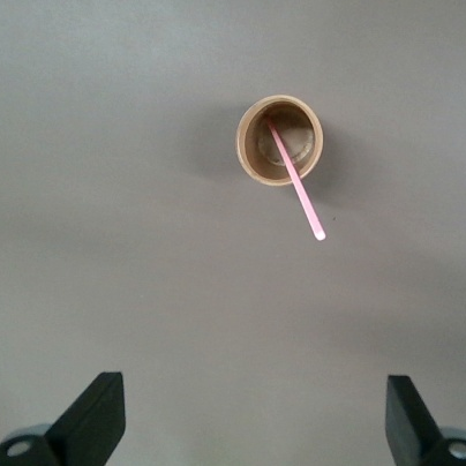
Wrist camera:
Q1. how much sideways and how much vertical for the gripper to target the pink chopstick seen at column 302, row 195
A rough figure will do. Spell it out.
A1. right three centimetres, up six centimetres

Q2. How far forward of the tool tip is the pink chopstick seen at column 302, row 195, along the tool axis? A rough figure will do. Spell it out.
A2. twenty-four centimetres

